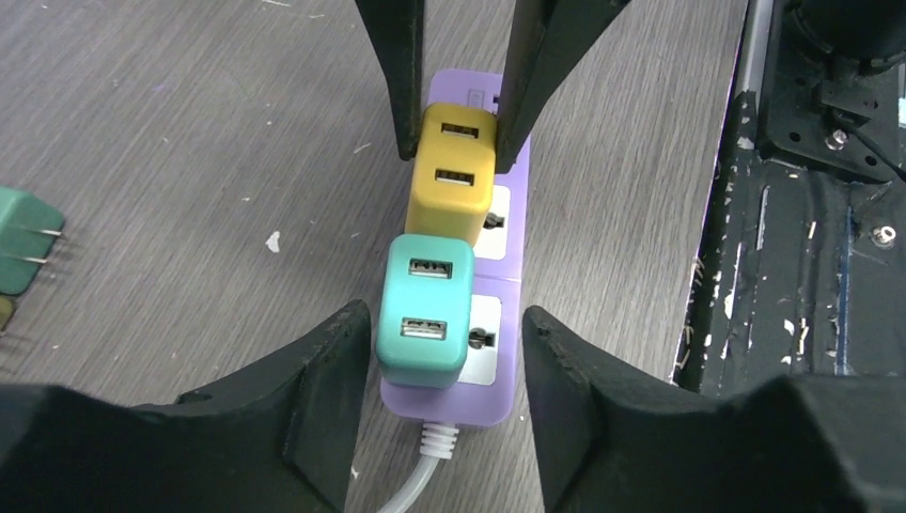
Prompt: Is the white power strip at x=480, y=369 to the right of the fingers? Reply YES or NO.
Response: YES.

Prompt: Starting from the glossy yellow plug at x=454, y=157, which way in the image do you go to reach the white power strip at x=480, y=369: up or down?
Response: Down.

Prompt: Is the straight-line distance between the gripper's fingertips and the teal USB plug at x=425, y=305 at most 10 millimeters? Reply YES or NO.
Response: NO.

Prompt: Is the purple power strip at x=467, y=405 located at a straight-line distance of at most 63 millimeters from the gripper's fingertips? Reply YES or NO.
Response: YES.

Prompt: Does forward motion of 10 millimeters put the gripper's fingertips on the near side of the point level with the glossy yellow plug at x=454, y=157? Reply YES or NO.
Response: YES.

